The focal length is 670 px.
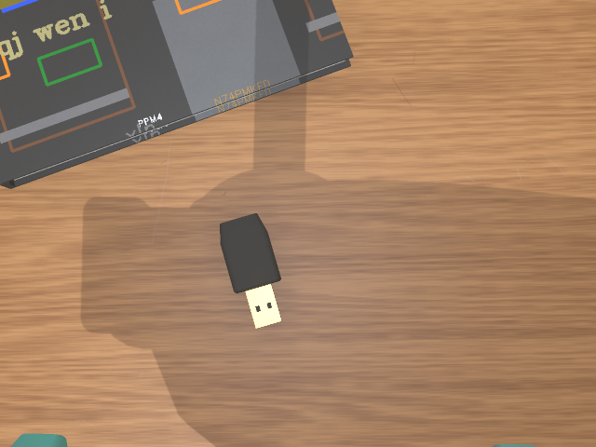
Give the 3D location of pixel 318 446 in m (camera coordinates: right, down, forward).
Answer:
(0.006, 0.069, 0.207)

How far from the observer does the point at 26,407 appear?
0.208 m

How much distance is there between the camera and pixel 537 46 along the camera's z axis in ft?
0.721

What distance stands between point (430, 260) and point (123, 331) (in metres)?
0.099

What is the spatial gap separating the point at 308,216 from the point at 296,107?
0.036 metres

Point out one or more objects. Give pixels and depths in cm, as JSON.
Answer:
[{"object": "plug", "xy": [251, 265], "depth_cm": 20.1}]

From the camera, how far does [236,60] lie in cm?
20.9

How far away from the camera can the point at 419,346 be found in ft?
0.689

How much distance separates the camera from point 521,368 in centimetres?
21.0

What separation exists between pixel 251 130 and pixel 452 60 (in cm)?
6.9

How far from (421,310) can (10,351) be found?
0.426ft

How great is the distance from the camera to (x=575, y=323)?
8.31 inches

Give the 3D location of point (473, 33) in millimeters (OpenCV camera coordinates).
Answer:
(57, -62, 220)

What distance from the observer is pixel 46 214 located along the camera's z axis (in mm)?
214

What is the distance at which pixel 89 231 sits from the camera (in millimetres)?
213
